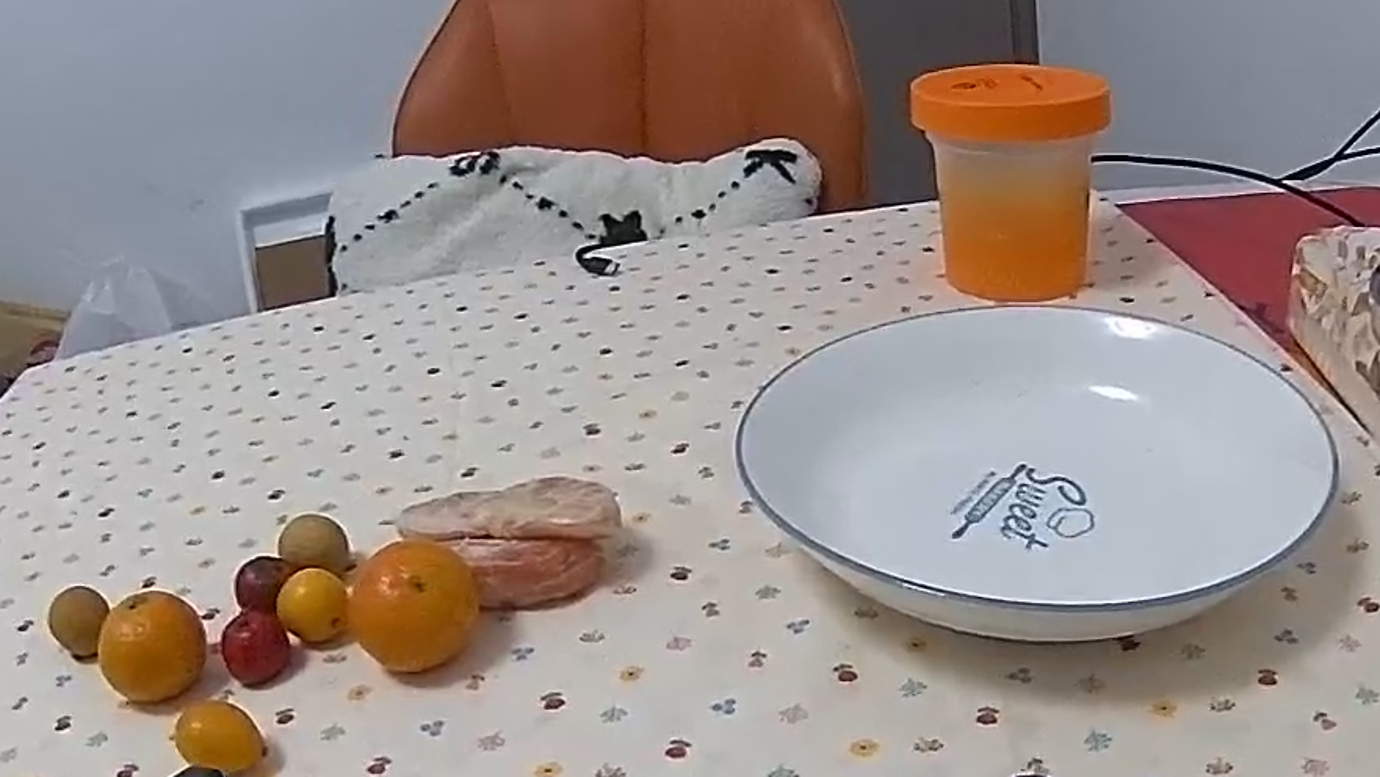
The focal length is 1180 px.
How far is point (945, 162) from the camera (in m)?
0.54
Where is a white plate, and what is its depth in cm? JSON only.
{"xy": [1007, 473], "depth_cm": 40.4}
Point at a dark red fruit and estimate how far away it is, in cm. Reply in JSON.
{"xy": [259, 643], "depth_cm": 37.0}
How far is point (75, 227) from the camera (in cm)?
181.4
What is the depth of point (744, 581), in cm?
38.6
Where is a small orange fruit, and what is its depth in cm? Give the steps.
Position in the image: (415, 600)
Edge pixels: (414, 541), (414, 672)
Span in the image = 672 - 541 = 131 px
Actual span ≈ 4.1 cm
Depth = focal length · actual span / span in the image = 1180 · 4.1 / 131 = 36.9 cm
